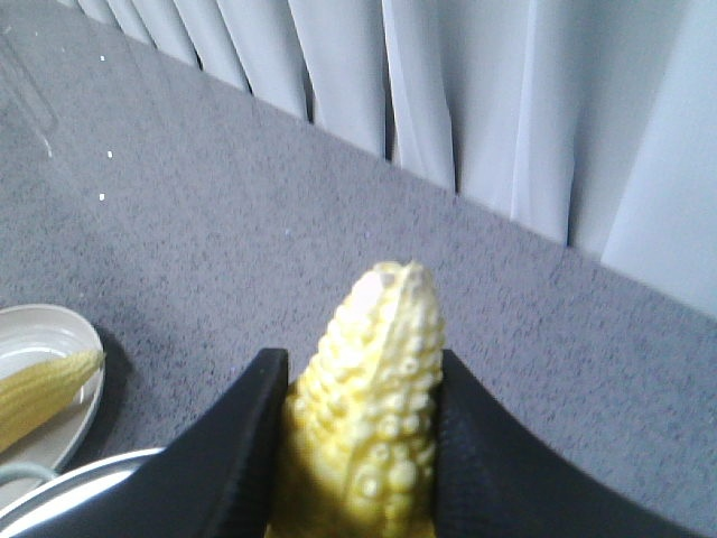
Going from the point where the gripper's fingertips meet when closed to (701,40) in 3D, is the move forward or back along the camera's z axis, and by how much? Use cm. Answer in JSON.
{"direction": "forward", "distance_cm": 18.2}

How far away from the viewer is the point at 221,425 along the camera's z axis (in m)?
0.081

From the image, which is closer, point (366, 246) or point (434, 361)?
point (434, 361)

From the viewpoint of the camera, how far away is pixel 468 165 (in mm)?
520

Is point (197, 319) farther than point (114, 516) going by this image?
Yes

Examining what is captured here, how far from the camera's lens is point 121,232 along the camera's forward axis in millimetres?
597

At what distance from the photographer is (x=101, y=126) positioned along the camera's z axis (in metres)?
0.765

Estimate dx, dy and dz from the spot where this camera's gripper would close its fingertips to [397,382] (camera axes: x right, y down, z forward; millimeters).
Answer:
(6, -10, -33)

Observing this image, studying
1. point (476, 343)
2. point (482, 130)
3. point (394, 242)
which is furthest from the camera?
point (394, 242)

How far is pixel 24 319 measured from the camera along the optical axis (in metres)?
0.491

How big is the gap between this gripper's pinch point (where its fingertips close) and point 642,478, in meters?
0.303

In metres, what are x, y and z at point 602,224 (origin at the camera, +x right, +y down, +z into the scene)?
(0.188, -0.022, 0.436)

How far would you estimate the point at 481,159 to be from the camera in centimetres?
50.2

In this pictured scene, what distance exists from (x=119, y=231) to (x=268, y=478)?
1.917 ft

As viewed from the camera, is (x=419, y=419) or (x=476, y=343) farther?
(x=476, y=343)

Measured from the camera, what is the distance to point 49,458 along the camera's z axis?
411 mm

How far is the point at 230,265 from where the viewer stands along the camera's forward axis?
21.11 inches

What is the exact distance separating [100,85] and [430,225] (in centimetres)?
60.1

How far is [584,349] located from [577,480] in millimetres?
380

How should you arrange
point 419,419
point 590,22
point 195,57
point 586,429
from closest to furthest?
point 419,419
point 590,22
point 586,429
point 195,57

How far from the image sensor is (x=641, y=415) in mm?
375

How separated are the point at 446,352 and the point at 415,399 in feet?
0.063

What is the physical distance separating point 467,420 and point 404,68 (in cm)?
41.3

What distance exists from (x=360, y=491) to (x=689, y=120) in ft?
1.086

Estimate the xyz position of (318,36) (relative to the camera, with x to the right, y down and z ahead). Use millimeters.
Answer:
(-39, -208, 536)

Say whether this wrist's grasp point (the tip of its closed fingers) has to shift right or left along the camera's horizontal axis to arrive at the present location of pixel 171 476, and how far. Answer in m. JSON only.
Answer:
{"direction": "left", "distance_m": 0.023}

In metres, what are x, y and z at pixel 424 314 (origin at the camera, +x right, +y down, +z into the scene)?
(0.011, 0.011, 0.097)
